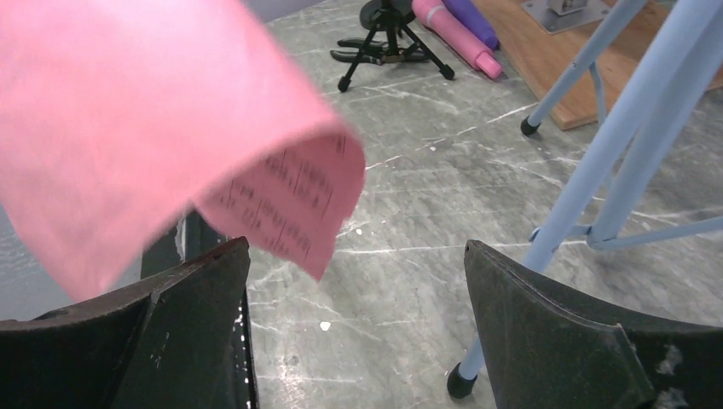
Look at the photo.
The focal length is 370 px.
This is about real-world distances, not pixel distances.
- Euclidean distance the spot at (416, 197) to the spot at (494, 211): 8.5 cm
- sensor-to-spot at (566, 385) distance: 7.2 cm
- the spot at (494, 211) z-depth: 38.7 cm
- front-most of the spot at (263, 383), the spot at (704, 69): The spot at (704, 69)
- the spot at (122, 373) distance from lens: 7.4 cm
- lens-to-spot at (416, 197) distance: 41.9 cm
- sensor-to-spot at (380, 210) distance: 41.7 cm
